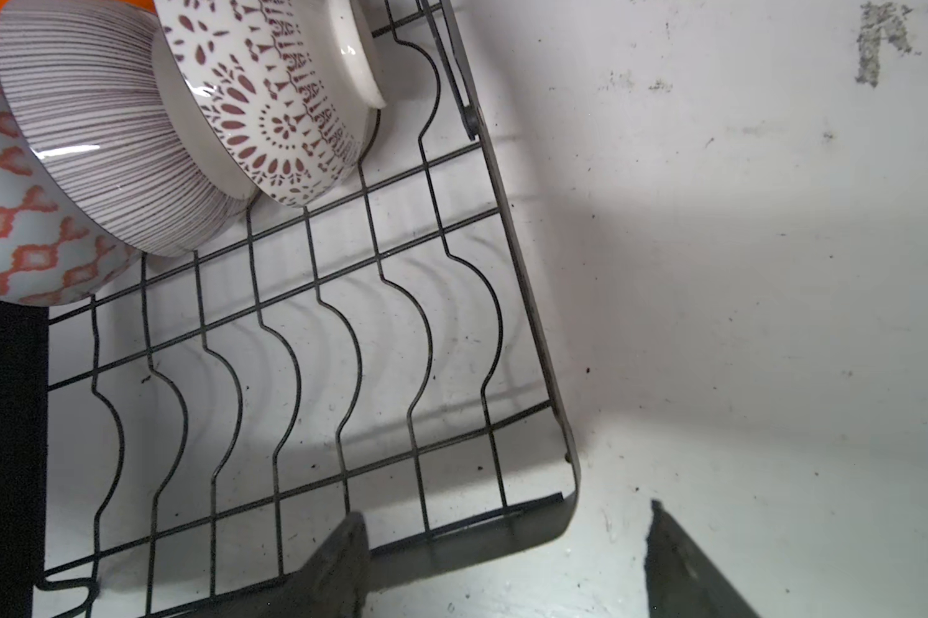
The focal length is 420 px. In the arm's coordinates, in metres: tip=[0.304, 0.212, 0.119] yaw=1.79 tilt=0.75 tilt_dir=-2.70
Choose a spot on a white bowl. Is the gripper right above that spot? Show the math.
White bowl: at (70, 45)
Where the gripper would land: (551, 471)
Error right in the picture: about -0.166 m
Error up in the picture: about 0.152 m
Picture right, in the arm's axes = (cos(yaw), sin(yaw)) = (cos(1.79), sin(1.79)) = (-0.217, 0.976)
Picture up, in the arm's axes = (-sin(yaw), cos(yaw)) = (-0.976, -0.217)
Move = error right * picture right + error up * picture up = -0.166 * (-0.217, 0.976) + 0.152 * (-0.976, -0.217) = (-0.112, -0.195) m
Goal = tip + move = (0.304, 0.212) + (-0.112, -0.195) = (0.192, 0.017) m
Length of the move = sqrt((-0.112)^2 + (-0.195)^2) = 0.225 m
Lined up (within 0.02 m)? 0.225 >= 0.02, so no
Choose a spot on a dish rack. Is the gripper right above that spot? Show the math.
Dish rack: at (294, 379)
Where the gripper would land: (551, 471)
Error right in the picture: about -0.132 m
Error up in the picture: about 0.042 m
Picture right, in the arm's axes = (cos(yaw), sin(yaw)) = (cos(1.79), sin(1.79)) = (-0.217, 0.976)
Picture up, in the arm's axes = (-sin(yaw), cos(yaw)) = (-0.976, -0.217)
Move = error right * picture right + error up * picture up = -0.132 * (-0.217, 0.976) + 0.042 * (-0.976, -0.217) = (-0.012, -0.138) m
Goal = tip + move = (0.304, 0.212) + (-0.012, -0.138) = (0.292, 0.074) m
Length of the move = sqrt((-0.012)^2 + (-0.138)^2) = 0.139 m
Lined up (within 0.02 m)? 0.139 >= 0.02, so no
